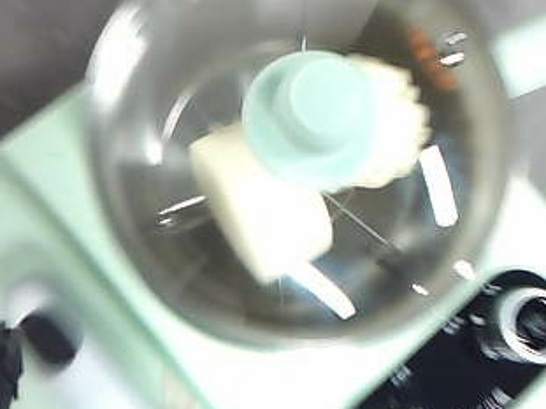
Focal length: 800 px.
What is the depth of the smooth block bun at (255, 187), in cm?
30.2
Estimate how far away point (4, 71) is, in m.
0.413
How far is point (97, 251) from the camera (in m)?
0.343
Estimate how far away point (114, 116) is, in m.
0.279
